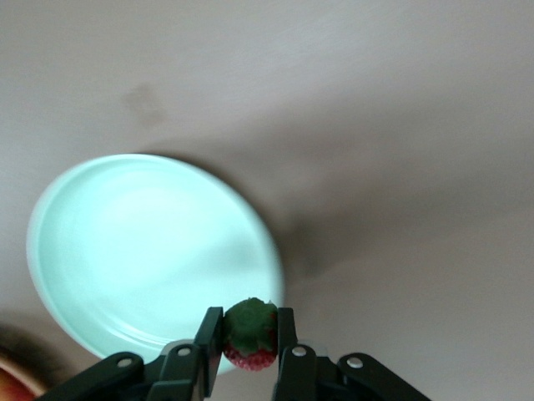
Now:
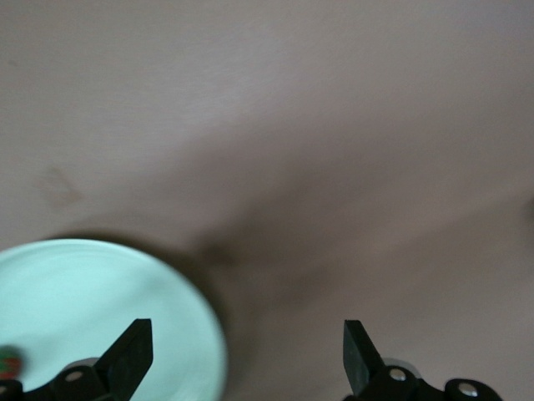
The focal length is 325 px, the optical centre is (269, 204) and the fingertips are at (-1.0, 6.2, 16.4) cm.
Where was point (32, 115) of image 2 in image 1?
[129, 29]
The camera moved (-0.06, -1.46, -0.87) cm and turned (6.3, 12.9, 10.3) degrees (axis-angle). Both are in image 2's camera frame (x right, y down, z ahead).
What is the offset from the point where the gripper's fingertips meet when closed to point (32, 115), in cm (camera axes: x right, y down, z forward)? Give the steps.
In image 1: (129, 29)
Lens distortion: small
With the camera's turn undone = (129, 29) rotated by (-6.3, -12.9, -10.3) degrees = (11, 88)
Shift in y = 88 − 115 = -27 px
Pixels from centre = 88 − 204 = -116 px
Depth = (focal length × move down − pixels from centre × move ahead) / shift = (325 × (-1.46) − (-116) × (-0.87)) / (-27) = (-474.5 − 100.92) / (-27) = -575.42 / (-27) = 21.3 cm
Right of the camera ≈ -15.7 cm
Down from the camera ≈ -5.9 cm
From the fingertips = (right, down, depth) − fingertips = (-15.7, -5.9, 21.3) − (-1.0, 6.2, 16.4) = (-14.7, -12.1, 4.9) cm
Between the fingers? no
